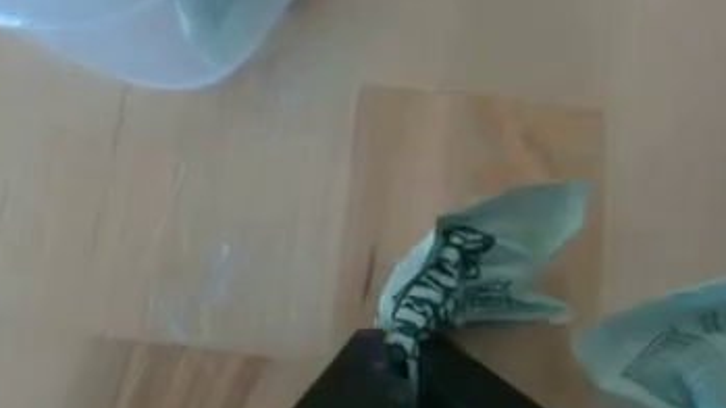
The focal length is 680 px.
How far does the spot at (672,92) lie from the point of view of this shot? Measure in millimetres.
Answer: 118
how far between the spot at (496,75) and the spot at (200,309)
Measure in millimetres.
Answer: 64
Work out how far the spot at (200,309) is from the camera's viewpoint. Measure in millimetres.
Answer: 109
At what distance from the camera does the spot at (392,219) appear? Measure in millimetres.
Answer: 113
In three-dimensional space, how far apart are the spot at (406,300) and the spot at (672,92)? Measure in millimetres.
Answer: 59
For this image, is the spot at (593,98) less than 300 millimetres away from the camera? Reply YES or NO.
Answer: YES
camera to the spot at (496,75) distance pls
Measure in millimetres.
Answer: 118
